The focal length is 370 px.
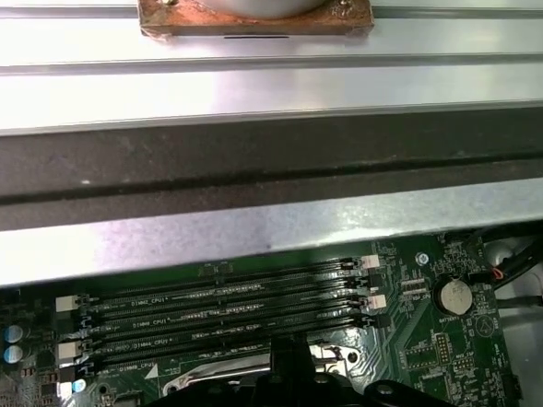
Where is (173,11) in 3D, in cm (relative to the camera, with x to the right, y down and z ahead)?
(-6.2, -12.1, 23.1)

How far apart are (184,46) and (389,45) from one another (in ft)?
0.470

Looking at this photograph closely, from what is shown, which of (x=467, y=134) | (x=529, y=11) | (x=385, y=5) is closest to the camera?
(x=467, y=134)

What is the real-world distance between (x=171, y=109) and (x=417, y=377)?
212 mm

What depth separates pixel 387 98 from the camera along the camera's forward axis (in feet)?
0.832

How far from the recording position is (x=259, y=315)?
0.189 meters

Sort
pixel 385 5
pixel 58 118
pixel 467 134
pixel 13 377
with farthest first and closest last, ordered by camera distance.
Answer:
1. pixel 385 5
2. pixel 58 118
3. pixel 13 377
4. pixel 467 134

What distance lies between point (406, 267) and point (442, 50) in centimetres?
16.8

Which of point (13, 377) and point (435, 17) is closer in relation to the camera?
point (13, 377)

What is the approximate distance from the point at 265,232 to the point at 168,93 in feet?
0.667

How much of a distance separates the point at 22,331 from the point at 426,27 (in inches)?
12.45

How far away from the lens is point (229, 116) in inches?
9.11

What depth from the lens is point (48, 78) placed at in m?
0.217

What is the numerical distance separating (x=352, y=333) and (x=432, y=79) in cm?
18.7

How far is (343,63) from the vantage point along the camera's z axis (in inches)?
10.00

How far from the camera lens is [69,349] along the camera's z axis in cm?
15.6

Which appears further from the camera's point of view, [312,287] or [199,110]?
[199,110]

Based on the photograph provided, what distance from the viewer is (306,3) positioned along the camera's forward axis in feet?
0.794

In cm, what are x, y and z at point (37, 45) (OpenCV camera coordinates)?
(-14.1, -9.5, 21.9)

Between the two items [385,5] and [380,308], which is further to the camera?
[385,5]

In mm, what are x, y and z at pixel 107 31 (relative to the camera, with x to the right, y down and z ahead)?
(-103, -108, 228)

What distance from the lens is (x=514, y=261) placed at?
234 millimetres

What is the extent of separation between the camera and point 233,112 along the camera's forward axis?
0.232 m
